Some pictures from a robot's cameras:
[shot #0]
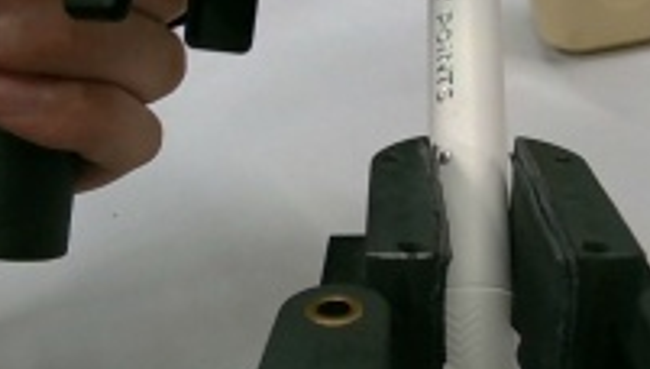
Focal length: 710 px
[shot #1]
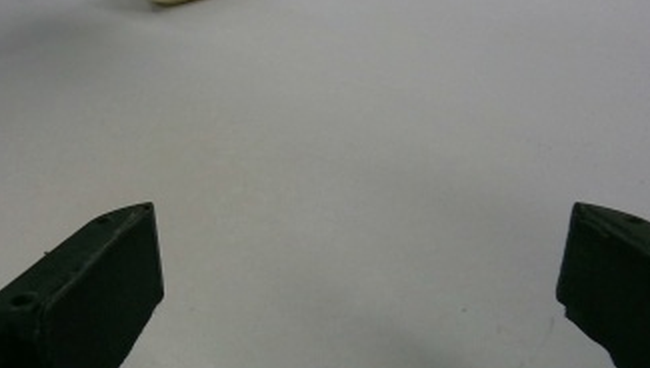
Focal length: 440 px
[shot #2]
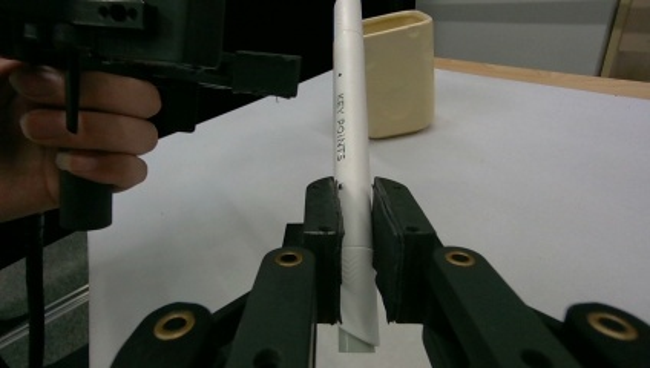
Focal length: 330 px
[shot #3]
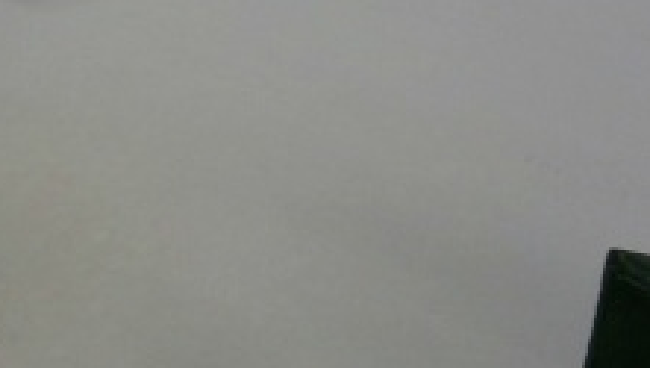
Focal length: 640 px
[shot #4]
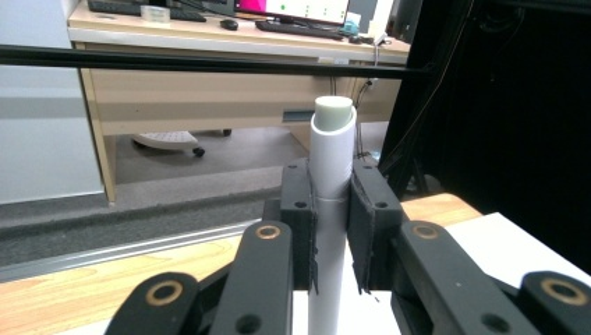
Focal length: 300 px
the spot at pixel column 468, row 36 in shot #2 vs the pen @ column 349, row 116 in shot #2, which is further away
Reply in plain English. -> Looks like the spot at pixel column 468, row 36 in shot #2.
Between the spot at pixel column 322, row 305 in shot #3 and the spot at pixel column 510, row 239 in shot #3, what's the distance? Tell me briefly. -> Roughly 0.057 m in a straight line.
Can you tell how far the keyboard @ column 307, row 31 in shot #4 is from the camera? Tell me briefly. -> Somewhere near 1.478 m.
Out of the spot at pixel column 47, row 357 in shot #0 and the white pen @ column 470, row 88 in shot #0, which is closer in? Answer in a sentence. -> The nearer one is the white pen @ column 470, row 88 in shot #0.
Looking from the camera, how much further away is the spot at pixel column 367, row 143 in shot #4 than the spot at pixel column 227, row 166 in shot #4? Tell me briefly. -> Roughly 0.318 m.
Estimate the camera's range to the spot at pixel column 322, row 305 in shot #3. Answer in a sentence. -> That's 0.172 m.
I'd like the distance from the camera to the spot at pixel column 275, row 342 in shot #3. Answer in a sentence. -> The depth is 0.163 m.
